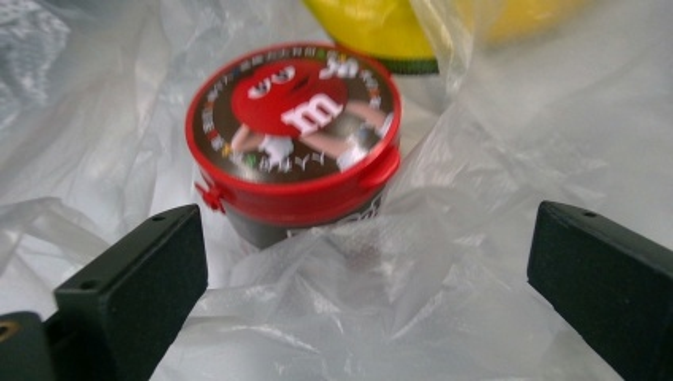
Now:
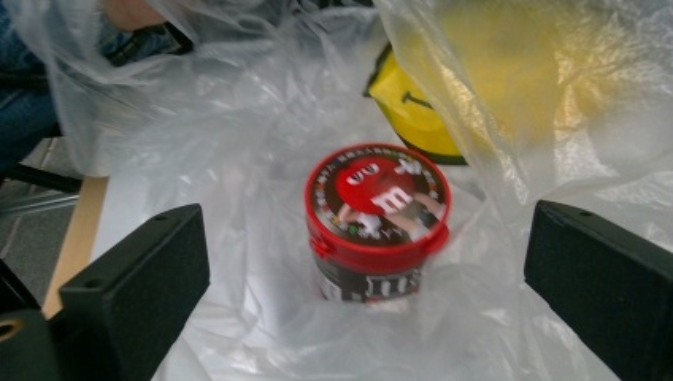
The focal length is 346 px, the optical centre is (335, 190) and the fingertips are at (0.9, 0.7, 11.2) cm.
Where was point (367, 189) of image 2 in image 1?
[276, 102]
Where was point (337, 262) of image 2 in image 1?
[239, 213]
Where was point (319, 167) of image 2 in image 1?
[213, 79]
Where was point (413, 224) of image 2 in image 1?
[343, 145]
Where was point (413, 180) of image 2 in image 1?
[346, 84]
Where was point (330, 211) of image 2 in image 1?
[220, 139]
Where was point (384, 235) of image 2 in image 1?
[298, 165]
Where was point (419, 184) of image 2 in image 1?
[355, 90]
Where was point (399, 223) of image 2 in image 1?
[321, 145]
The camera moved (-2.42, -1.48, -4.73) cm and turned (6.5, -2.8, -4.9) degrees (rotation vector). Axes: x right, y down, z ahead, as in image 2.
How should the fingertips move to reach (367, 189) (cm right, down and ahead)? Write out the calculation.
In image 1: (276, 102)
Lens distortion: small
With the camera's turn undone = (276, 102) rotated by (-6.5, 2.8, 4.9) degrees = (300, 139)
Parallax in x = 300 - 367 = -67 px
Pixels from centre = 300 - 335 = -35 px
Depth = (focal length * move right - pixels from centre * move ahead) / parallax = (346 * (-2.42) - (-35) * (-4.73)) / (-67) = (-837.32 - 165.55) / (-67) = -1002.87 / (-67) = 15.0 cm
Right of the camera = (x - centre x) * depth / focal length = (367 - 335) * 15.0 / 346 = 1.4 cm
Down from the camera = (y - centre y) * depth / focal length = (189 - 190) * 15.0 / 346 = 0.0 cm
Offset = (right, down, depth) - fingertips = (1.4, 0.0, 15.0) - (0.9, 0.7, 11.2) = (0.5, -0.7, 3.8) cm
Would closing now pinch that exact spot? no
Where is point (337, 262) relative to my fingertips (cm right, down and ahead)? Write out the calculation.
In image 1: (239, 213)
Lens distortion: small
With the camera's turn undone = (239, 213) rotated by (-6.5, 2.8, 4.9) degrees = (253, 245)
Parallax in x = 253 - 337 = -84 px
Pixels from centre = 253 - 335 = -82 px
Depth = (focal length * move right - pixels from centre * move ahead) / parallax = (346 * (-2.42) - (-82) * (-4.73)) / (-84) = (-837.32 - 387.86) / (-84) = -1225.18 / (-84) = 14.6 cm
Right of the camera = (x - centre x) * depth / focal length = (337 - 335) * 14.6 / 346 = 0.1 cm
Down from the camera = (y - centre y) * depth / focal length = (262 - 190) * 14.6 / 346 = 3.0 cm
Offset = (right, down, depth) - fingertips = (0.1, 3.0, 14.6) - (0.9, 0.7, 11.2) = (-0.8, 2.3, 3.4) cm
Would closing now pinch that exact spot? no
